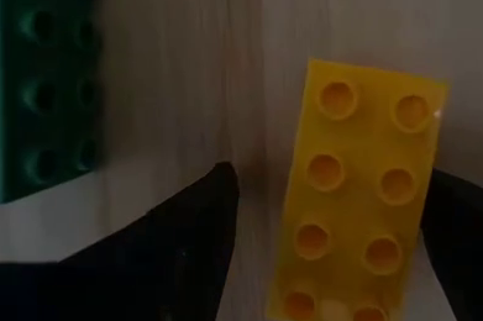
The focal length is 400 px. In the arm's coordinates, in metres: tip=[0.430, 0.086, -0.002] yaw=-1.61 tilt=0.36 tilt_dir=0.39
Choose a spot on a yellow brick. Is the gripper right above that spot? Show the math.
Yellow brick: at (362, 193)
Where the gripper would land: (333, 185)
Gap right in the image: about 0.008 m
Gap up in the image: about 0.003 m
Image right, in the arm's axes = (cos(yaw), sin(yaw)) = (cos(-1.61), sin(-1.61)) = (-0.039, -0.999)
Image up, in the arm's axes = (-sin(yaw), cos(yaw)) = (0.999, -0.039)
Move = gap right * image right + gap up * image up = 0.008 * (-0.039, -0.999) + 0.003 * (0.999, -0.039) = (0.003, -0.008) m
Target = tip + move = (0.430, 0.086) + (0.003, -0.008) = (0.433, 0.078) m
Distance to move = sqrt(0.003^2 + (-0.008)^2) = 0.009 m
Lined up (within 0.02 m)? 0.009 < 0.02, so yes
